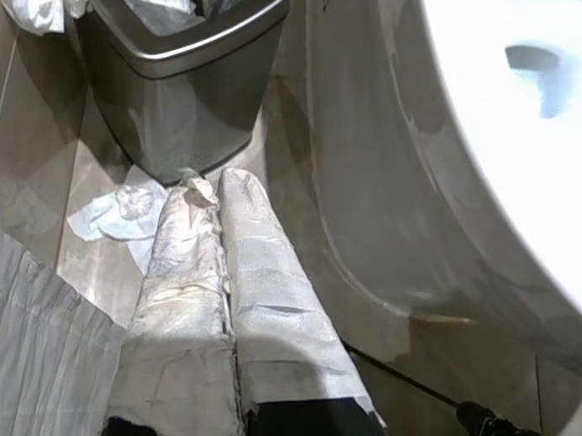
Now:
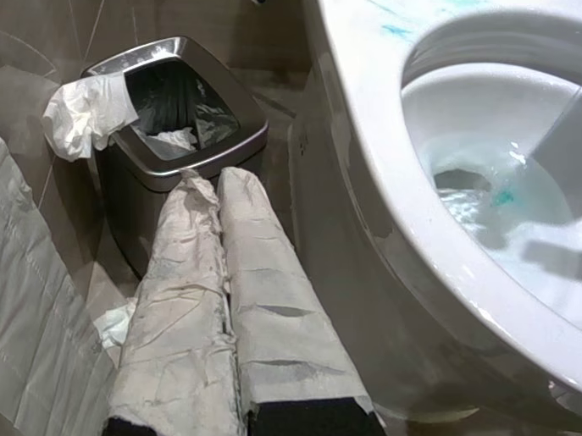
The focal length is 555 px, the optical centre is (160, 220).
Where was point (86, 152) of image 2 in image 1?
[59, 22]
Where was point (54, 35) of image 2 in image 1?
out of view
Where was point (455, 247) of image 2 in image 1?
[548, 200]
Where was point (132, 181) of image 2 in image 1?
[117, 59]
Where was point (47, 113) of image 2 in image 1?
out of view
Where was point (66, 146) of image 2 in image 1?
[31, 17]
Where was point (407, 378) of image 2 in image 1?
[425, 284]
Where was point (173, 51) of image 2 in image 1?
out of view
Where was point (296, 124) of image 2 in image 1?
out of view
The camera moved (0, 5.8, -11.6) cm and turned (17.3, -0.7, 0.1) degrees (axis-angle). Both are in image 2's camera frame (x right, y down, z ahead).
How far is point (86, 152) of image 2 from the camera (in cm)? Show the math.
Same point in image 1: (59, 22)
Lens distortion: small
Without the rotation = (59, 22) rotated by (-17.3, 0.7, -0.1) degrees = (71, 198)
Disparity in y = 198 - 152 = 46 px
Pixels from centre = 198 - 220 = -22 px
Depth = (focal length × move down - pixels from centre × move ahead) / disparity = (555 × 5.8 - (-22) × (-11.6)) / 46 = (3219 - 255.2) / 46 = 2963.8 / 46 = 64.4 cm
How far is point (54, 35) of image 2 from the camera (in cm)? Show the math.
Same point in image 1: out of view, so can't triangulate
Estimated depth ≈ 62.8 cm
